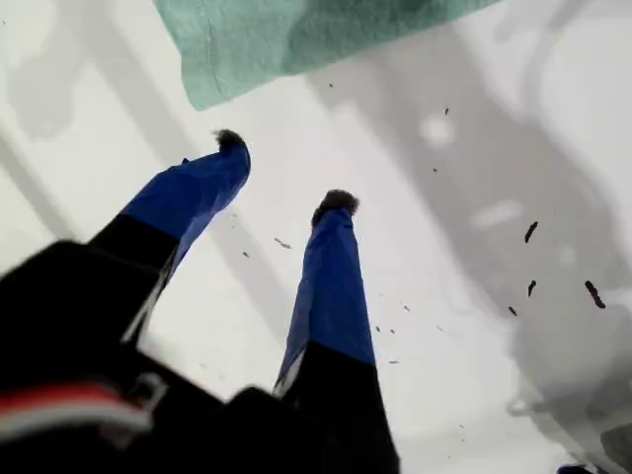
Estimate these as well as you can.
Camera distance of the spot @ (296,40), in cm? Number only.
21.4

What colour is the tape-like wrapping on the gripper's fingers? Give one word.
Blue

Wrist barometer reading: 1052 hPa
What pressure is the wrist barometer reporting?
1052 hPa

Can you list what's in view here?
A two-fingered gripper with dark tips, a piece of greenish fabric, and small dark bits scattered on a white surface with shadows across it.

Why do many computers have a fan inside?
A fan moves air over the hot parts to keep them from overheating.

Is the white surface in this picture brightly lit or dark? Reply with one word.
Bright

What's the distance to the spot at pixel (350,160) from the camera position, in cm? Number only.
23.8

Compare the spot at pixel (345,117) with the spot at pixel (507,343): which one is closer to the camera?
spot at pixel (345,117)

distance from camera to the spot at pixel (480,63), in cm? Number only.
19.1

